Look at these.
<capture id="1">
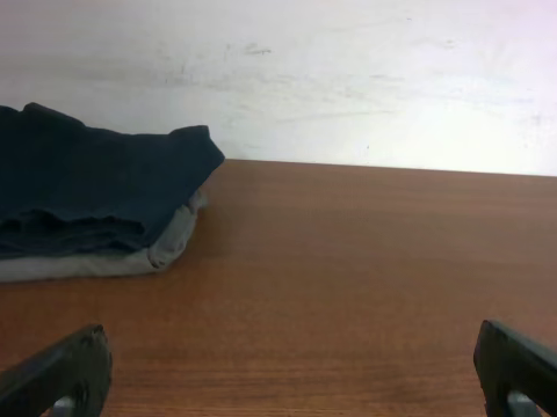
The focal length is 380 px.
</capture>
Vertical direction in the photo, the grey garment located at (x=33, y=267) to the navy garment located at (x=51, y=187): up.
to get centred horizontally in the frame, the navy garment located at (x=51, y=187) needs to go right.
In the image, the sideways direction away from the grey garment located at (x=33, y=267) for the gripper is right.
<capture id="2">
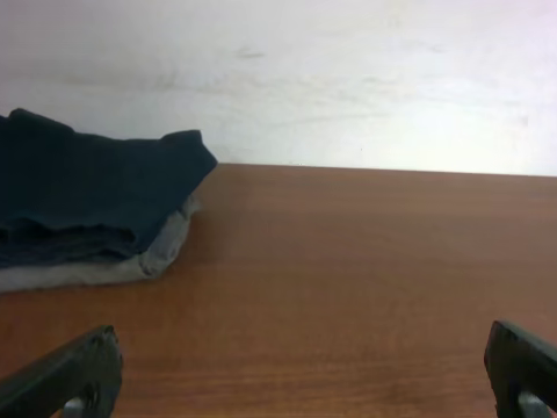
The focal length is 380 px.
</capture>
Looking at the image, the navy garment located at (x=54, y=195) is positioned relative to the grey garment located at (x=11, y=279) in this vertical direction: up.
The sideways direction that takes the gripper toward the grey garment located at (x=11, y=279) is left.
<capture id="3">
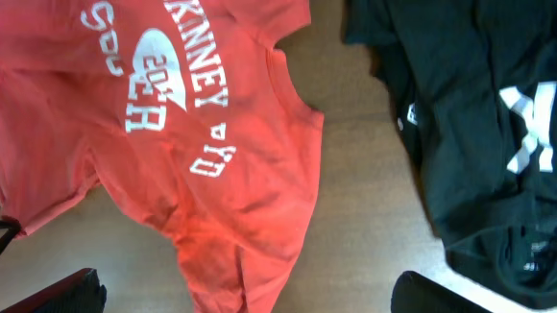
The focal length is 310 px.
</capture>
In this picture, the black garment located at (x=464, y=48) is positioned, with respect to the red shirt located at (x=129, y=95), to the right.
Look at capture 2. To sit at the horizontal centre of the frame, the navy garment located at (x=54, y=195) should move right.
